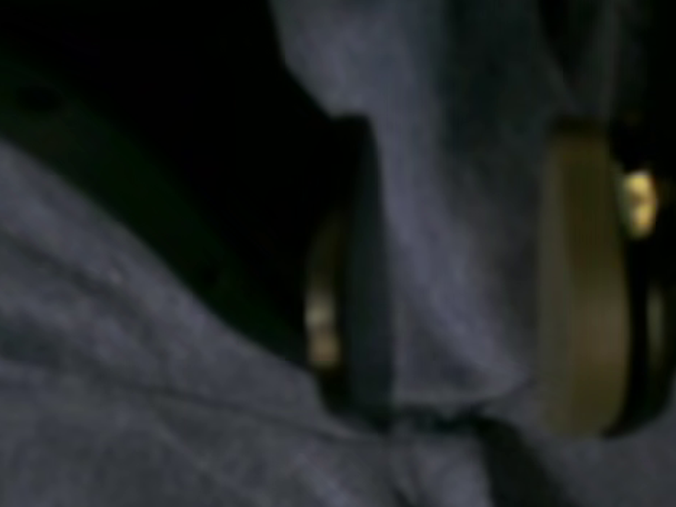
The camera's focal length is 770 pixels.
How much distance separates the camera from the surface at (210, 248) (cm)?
about 7.8 cm

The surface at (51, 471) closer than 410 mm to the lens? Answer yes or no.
yes

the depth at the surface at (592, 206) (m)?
about 0.082 m

